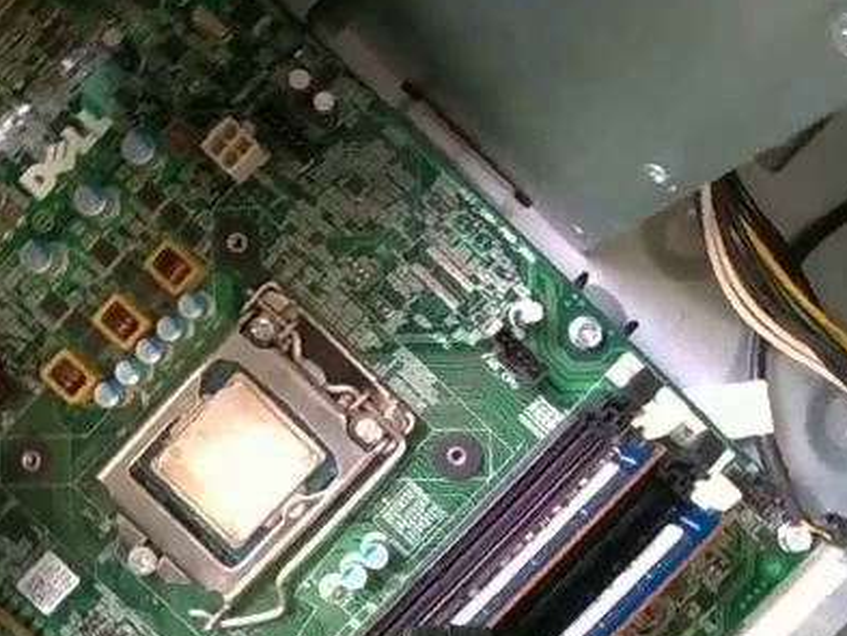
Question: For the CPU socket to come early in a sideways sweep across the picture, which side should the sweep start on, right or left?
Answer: left

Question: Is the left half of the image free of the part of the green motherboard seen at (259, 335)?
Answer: no

